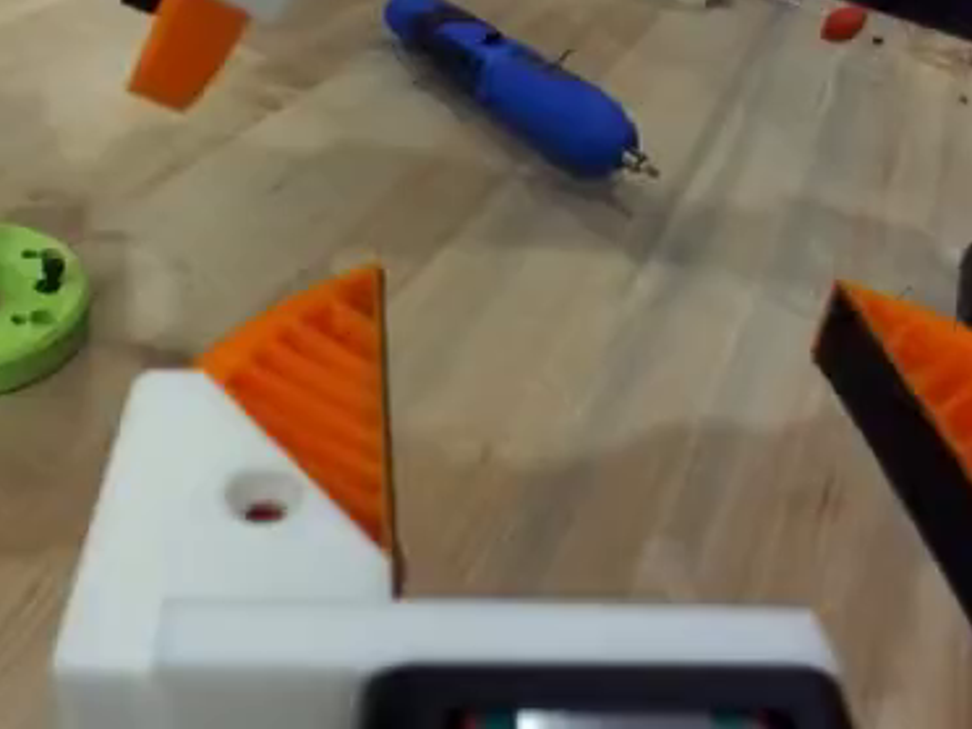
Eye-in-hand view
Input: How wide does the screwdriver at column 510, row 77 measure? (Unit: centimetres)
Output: 4.5 centimetres
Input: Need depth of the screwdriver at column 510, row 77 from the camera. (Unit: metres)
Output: 0.566 metres
